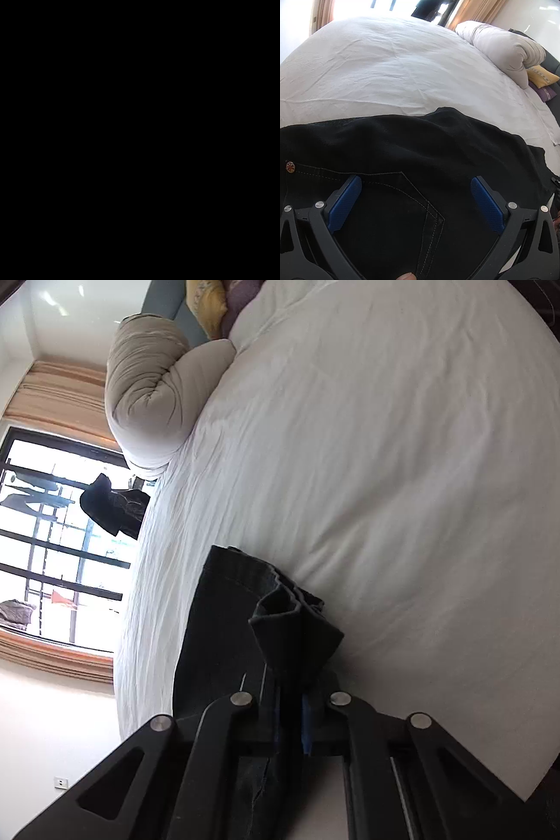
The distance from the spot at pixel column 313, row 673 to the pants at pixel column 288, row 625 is 2.1 cm.
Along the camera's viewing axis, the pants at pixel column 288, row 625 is 8.8 cm out.
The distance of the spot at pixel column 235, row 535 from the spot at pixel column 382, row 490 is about 15.7 cm.
